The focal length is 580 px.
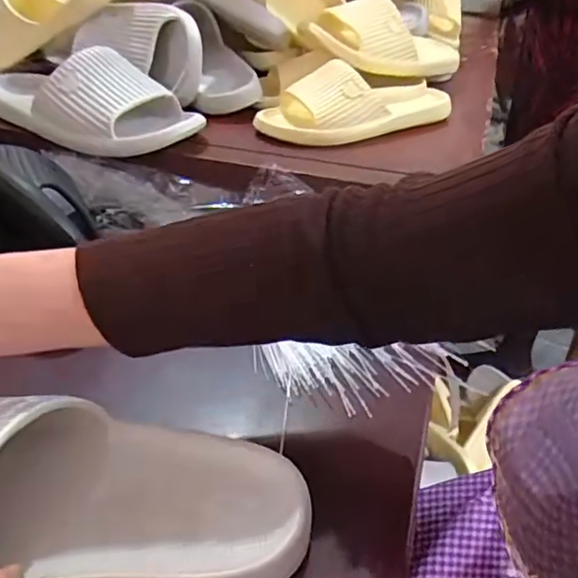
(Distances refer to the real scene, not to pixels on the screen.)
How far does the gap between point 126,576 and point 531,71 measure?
122.4 centimetres

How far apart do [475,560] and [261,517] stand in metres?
0.265

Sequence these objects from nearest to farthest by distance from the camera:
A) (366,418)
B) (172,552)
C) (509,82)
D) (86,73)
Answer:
(172,552), (366,418), (86,73), (509,82)

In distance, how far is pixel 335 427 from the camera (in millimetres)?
411

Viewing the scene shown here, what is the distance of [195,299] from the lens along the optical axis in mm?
346

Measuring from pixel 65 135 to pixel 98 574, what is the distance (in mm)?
440

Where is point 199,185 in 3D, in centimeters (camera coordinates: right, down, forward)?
(-8.6, -10.2, 57.5)

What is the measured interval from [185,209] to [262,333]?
0.247 metres

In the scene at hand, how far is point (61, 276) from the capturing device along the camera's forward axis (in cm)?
33.2

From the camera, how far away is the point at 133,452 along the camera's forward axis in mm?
362

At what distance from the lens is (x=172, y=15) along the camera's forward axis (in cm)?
67.4

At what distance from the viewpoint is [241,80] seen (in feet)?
2.359

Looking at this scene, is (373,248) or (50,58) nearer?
(373,248)

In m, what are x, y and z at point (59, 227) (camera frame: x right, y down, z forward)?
(-0.180, -0.050, 0.480)

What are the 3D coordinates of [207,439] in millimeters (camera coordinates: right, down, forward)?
(-48, 92, 364)

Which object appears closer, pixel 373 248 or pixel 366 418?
pixel 373 248

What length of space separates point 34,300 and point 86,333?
33 millimetres

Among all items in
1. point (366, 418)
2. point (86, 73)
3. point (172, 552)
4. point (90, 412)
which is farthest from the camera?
point (86, 73)

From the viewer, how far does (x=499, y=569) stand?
0.491 m

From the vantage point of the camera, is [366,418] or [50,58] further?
[50,58]

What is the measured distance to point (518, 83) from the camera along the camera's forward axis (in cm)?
118.6

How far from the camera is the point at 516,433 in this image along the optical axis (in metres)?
0.281

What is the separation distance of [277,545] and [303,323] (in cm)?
12.3
